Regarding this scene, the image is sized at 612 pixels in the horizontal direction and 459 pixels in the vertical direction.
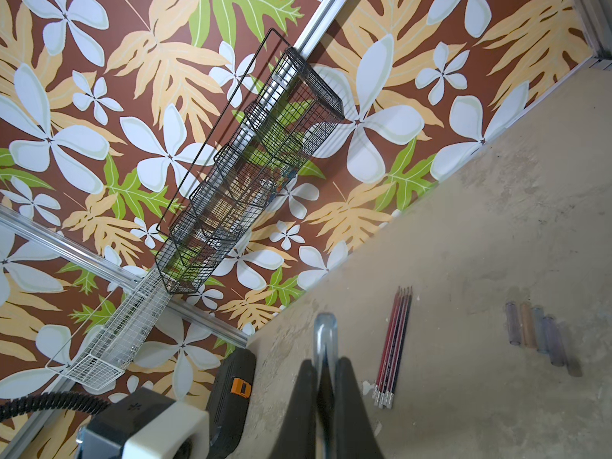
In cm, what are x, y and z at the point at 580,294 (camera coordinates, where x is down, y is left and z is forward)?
(6.7, -30.3, 26.6)

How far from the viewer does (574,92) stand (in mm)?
403

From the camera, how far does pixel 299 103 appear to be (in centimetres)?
53.3

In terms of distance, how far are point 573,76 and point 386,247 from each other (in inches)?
17.17

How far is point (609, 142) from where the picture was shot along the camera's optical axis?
320 millimetres

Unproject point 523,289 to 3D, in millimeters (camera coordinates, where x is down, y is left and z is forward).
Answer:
(72, -280, 314)

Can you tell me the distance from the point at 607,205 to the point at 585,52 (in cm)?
34.3

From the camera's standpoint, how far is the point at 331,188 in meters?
0.642

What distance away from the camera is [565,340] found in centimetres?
25.6

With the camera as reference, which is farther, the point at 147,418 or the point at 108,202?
the point at 108,202

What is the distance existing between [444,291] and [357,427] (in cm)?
40.6

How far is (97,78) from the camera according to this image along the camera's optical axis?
0.548 meters

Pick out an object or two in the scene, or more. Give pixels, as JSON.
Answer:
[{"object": "clear cover", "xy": [324, 332]}]

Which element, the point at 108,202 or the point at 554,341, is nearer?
the point at 554,341

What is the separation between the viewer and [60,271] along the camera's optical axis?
0.798 meters

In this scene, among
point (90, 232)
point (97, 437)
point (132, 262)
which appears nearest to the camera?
point (97, 437)

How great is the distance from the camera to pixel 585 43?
42.7 cm

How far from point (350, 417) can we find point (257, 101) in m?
0.535
